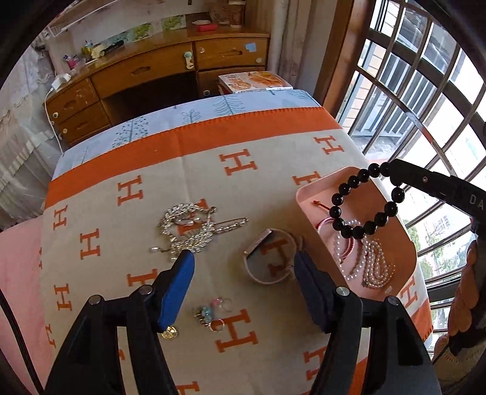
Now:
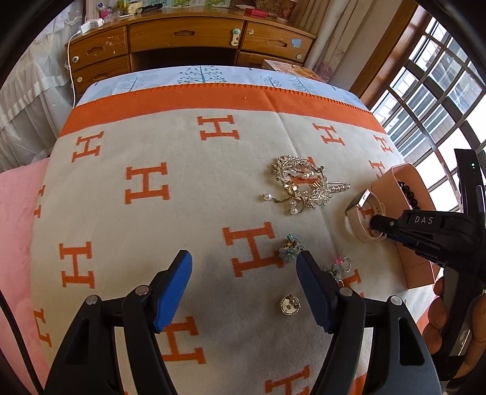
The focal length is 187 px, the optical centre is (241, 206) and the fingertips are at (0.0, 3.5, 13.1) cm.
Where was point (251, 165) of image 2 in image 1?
[148, 222]
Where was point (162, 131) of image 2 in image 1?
[97, 201]
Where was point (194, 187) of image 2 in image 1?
[112, 245]
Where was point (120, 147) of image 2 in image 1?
[76, 217]
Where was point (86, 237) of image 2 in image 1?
[65, 281]
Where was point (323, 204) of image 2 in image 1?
[199, 250]
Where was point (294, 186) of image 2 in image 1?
[174, 236]
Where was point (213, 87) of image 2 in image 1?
[133, 146]
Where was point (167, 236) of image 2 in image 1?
[99, 281]
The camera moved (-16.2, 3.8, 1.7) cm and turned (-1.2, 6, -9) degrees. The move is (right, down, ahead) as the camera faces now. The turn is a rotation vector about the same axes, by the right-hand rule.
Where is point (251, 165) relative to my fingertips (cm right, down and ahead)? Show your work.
Same point in image 1: (148, 222)
Lens distortion: too large to triangulate
Depth ~ 19.8 cm
Right of the camera = (x - centre x) * depth / focal length = (251 - 241) * 19.8 / 187 = 1.1 cm
Down from the camera = (y - centre y) * depth / focal length = (165 - 206) * 19.8 / 187 = -4.3 cm
Offset = (right, down, depth) - fingertips = (1.1, -4.3, 19.8) - (0.0, 3.5, 13.1) = (1.1, -7.8, 6.7) cm
Between the fingers? no
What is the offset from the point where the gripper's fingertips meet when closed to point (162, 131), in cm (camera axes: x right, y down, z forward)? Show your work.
Same point in image 1: (97, 201)
Lens distortion: too large to triangulate
Depth ~ 19.5 cm
Right of the camera ~ -9.4 cm
Down from the camera ~ -8.9 cm
Offset = (right, down, depth) - fingertips = (-9.4, -8.9, 19.5) - (0.0, 3.5, 13.1) = (-9.4, -12.4, 6.4) cm
Between the fingers? no
